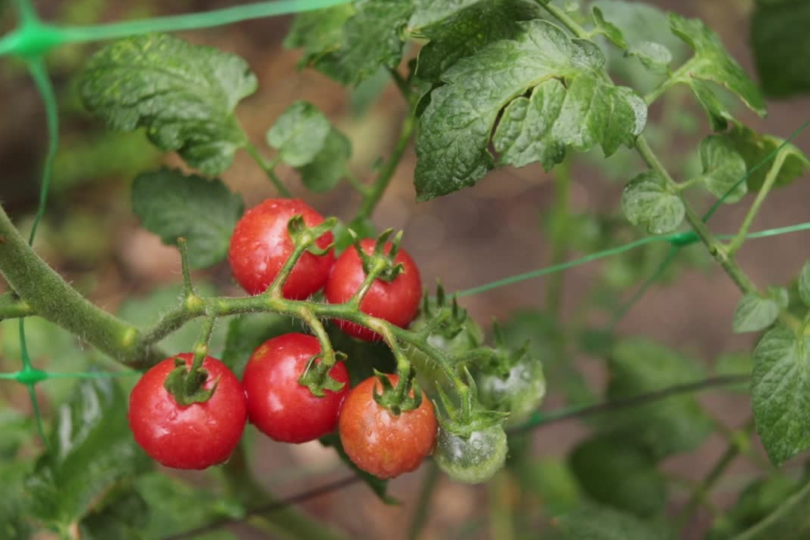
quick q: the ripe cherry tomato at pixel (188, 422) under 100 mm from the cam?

nope

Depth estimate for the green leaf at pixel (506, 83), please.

297 mm

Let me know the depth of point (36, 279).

300 mm

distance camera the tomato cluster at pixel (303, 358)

304 mm

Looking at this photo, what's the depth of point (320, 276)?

320 mm

